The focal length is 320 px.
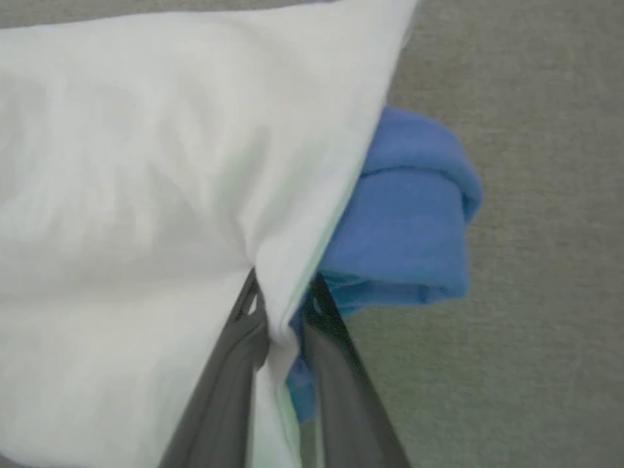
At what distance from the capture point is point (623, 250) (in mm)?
119

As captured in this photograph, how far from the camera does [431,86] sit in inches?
5.32

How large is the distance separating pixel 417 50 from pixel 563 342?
4.96 inches

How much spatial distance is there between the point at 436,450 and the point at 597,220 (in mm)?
101

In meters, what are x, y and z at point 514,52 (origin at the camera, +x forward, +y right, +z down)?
(0.136, 0.083, -0.075)

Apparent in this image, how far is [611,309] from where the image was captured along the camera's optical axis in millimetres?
116

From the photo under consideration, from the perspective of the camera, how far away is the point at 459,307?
12.1 cm

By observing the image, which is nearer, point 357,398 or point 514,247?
point 357,398

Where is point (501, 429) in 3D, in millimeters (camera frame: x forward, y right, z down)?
(114, 65, 68)

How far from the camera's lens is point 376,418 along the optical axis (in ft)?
0.19

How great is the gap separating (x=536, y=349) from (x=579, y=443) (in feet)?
0.11

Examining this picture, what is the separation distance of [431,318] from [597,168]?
84 millimetres

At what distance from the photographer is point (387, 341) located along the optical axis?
122 mm

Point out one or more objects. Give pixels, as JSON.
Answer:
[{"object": "rolled blue sleeve", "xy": [411, 215]}]

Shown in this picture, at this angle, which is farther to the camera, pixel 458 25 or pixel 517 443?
pixel 458 25

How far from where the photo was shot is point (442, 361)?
0.392 ft

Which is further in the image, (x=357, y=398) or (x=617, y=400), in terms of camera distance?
(x=617, y=400)

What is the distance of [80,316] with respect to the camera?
135 mm
